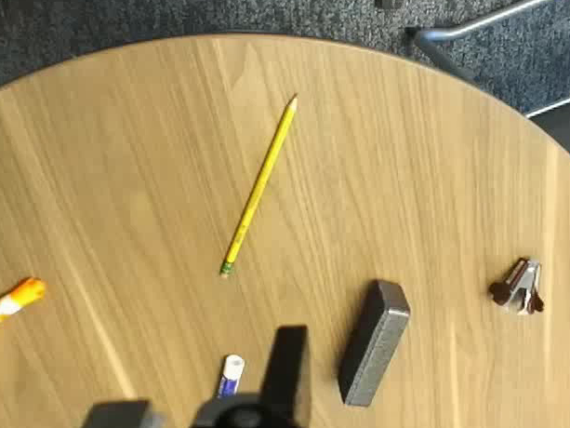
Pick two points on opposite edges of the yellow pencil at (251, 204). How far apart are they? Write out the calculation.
Physical size ~ 18.4 cm
Edges: (222, 277), (295, 95)
Size in the image = sqrt((295 - 222)**2 + (277 - 95)**2) = 196 px
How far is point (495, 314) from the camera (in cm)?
73.4
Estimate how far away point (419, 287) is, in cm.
69.8
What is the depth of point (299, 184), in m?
0.61
